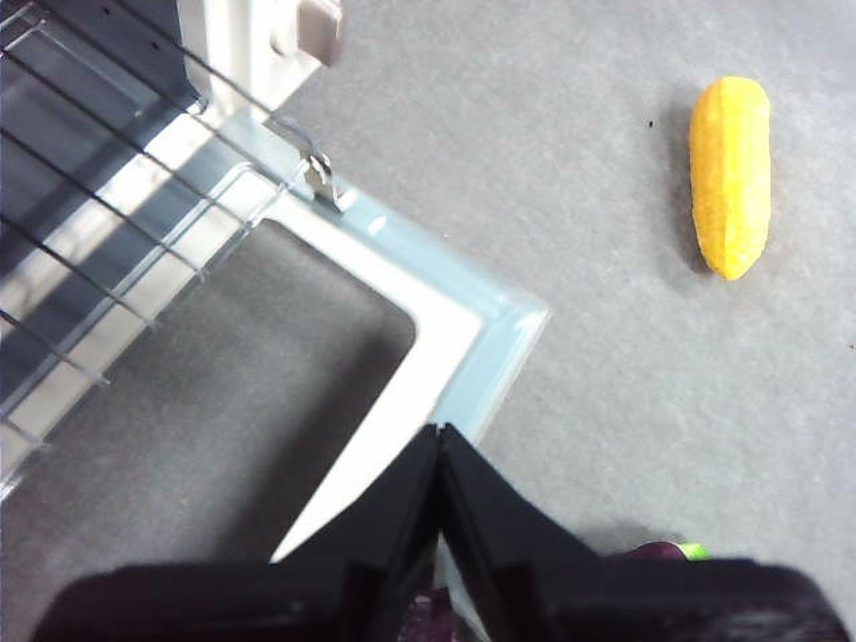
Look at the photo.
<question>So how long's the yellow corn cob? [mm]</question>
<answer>129</answer>
